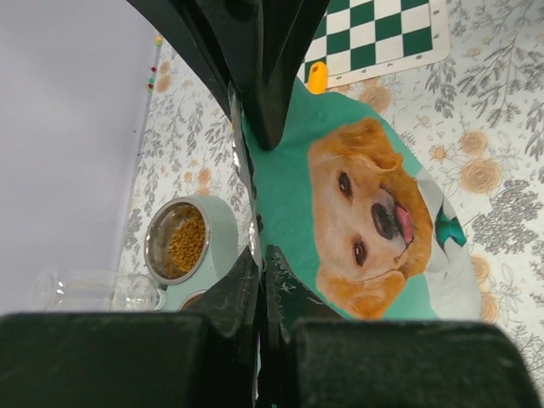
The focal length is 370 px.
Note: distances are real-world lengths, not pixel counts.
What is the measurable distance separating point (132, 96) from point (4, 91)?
0.797ft

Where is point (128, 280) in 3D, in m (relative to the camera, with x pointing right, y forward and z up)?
(-0.203, 0.513, -0.108)

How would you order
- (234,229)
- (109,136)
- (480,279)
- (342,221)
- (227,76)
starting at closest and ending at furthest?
(227,76) → (342,221) → (480,279) → (234,229) → (109,136)

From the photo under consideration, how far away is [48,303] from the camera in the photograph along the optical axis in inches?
15.81

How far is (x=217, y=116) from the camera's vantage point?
2.139 feet

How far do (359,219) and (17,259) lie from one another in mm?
577

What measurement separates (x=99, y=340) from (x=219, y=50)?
0.104m

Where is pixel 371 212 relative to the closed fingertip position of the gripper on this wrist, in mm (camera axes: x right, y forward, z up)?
(59, 54, 15)

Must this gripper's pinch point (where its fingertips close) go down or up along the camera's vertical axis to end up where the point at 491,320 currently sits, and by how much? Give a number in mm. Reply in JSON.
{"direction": "down", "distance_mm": 100}

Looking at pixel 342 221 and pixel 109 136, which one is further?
pixel 109 136

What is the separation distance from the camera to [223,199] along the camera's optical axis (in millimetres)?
597

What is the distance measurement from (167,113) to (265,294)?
0.692 metres

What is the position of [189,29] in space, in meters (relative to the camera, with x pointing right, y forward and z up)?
(-0.023, 0.102, 0.049)

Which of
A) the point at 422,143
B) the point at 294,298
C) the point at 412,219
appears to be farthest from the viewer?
the point at 422,143

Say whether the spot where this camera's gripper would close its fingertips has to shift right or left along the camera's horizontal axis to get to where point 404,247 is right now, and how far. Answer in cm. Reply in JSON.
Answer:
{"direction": "right", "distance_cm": 8.2}

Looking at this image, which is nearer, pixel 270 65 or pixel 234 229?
pixel 270 65

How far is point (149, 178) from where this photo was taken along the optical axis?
27.71 inches

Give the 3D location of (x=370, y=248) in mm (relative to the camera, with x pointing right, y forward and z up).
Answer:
(53, 197, -24)

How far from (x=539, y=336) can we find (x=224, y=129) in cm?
51.2

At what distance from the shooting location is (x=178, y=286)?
531 millimetres

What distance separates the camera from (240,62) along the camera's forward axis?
10.8 centimetres

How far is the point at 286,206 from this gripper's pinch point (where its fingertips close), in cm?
2.6

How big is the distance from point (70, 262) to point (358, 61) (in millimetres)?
576

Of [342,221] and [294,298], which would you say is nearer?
[294,298]

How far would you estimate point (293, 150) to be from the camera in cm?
17.1

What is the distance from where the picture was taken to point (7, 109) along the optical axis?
556mm

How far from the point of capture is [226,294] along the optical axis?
9.2 centimetres
